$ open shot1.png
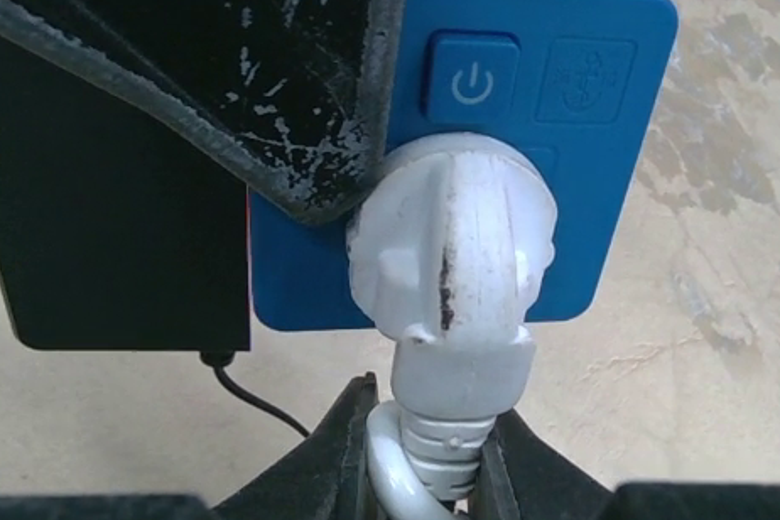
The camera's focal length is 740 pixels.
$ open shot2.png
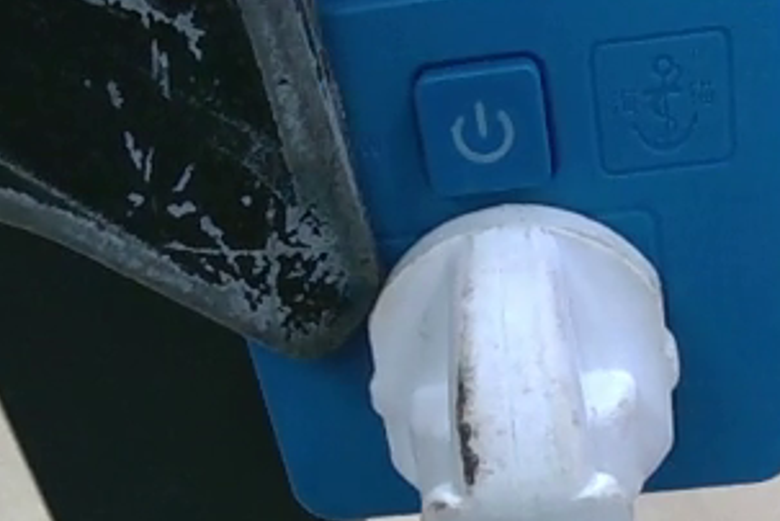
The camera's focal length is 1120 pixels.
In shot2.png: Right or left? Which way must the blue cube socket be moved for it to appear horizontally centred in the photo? Left
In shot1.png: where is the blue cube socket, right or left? Right
